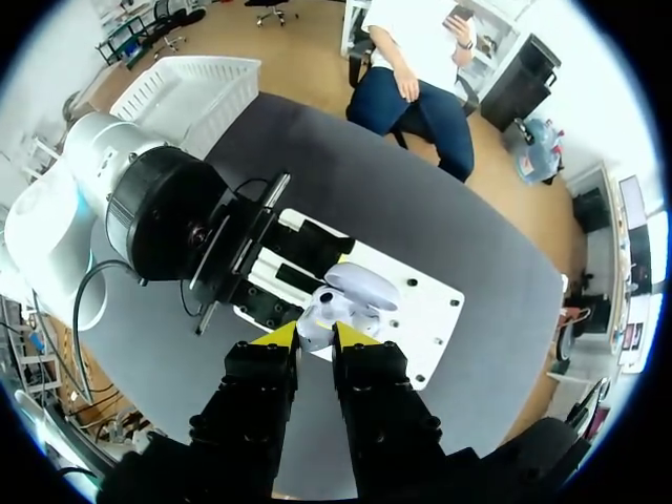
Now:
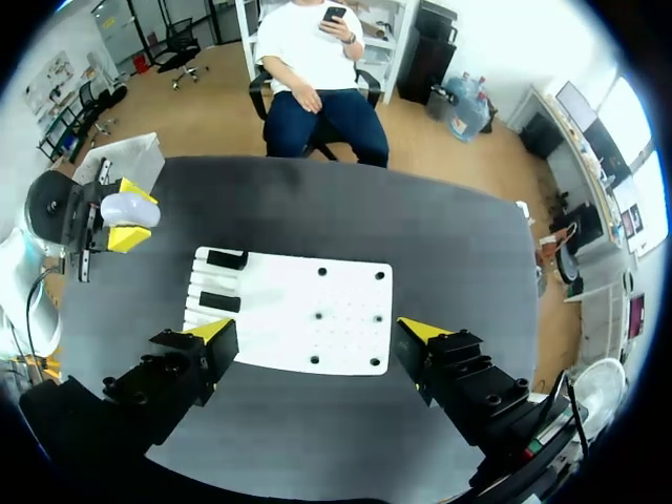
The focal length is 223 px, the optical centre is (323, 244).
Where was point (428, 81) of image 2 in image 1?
[513, 112]
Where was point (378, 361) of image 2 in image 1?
[423, 378]
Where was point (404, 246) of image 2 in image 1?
[479, 281]
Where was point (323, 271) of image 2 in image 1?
[414, 282]
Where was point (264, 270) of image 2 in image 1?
[357, 261]
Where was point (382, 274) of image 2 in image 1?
[457, 302]
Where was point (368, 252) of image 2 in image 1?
[451, 276]
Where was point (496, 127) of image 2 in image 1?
[556, 182]
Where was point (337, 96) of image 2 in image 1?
[435, 93]
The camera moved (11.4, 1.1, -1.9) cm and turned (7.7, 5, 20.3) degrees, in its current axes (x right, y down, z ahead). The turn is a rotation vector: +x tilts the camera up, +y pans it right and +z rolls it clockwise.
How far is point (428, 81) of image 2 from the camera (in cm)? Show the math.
In image 1: (513, 112)
Lens distortion: too large to triangulate
Estimated depth ≈ 136.0 cm
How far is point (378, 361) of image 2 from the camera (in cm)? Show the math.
In image 1: (423, 378)
Lens distortion: too large to triangulate
Estimated depth ≈ 26.3 cm
